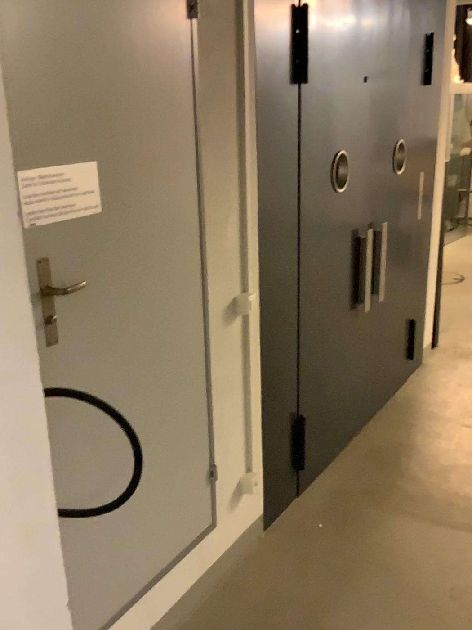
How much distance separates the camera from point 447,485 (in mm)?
3612

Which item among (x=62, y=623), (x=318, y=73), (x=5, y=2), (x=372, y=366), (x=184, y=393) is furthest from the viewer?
(x=372, y=366)

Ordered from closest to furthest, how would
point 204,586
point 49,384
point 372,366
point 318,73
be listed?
1. point 49,384
2. point 204,586
3. point 318,73
4. point 372,366

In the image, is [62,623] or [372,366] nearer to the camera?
[62,623]

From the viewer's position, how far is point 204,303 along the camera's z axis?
2.59 meters

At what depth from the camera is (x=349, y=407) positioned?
13.2 ft

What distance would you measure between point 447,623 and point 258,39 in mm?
2271

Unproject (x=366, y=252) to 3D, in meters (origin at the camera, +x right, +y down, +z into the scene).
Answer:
(0.71, -0.34, 3.94)

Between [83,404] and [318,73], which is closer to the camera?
[83,404]

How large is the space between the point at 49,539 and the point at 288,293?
82.8 inches

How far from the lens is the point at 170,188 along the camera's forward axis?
7.55 feet

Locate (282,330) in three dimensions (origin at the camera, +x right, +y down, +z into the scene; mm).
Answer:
(205, 67, 3203)

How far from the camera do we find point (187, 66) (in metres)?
2.29

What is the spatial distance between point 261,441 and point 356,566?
2.17 ft

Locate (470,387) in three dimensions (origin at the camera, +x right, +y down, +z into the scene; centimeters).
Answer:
(160, 49, 483)

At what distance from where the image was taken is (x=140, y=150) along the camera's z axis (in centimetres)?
214

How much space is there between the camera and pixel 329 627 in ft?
8.64

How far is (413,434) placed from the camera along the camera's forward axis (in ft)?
13.7

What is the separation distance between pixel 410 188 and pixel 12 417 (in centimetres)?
391

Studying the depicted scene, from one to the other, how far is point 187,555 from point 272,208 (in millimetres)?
1407

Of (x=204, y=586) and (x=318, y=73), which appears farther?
(x=318, y=73)

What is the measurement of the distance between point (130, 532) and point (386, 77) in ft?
9.18

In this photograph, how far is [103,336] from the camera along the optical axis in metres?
2.10
